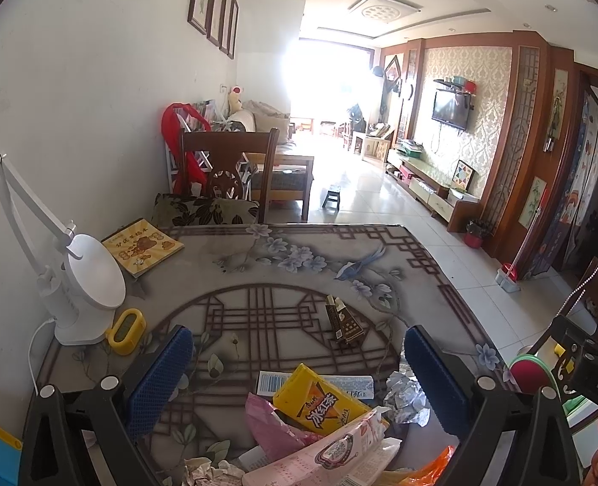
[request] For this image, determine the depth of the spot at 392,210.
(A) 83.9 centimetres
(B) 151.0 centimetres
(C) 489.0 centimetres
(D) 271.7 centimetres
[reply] D
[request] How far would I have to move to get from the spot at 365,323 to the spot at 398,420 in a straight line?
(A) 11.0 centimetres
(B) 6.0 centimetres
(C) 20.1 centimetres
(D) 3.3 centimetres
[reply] C
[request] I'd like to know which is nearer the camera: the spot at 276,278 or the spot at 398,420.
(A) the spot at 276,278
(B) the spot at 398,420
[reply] B
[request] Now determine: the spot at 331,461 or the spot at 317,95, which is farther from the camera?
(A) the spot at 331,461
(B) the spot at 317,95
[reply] B
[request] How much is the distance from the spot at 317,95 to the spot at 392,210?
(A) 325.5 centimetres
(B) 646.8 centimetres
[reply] A
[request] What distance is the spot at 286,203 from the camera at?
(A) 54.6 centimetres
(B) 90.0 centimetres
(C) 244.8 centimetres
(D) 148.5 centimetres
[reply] C
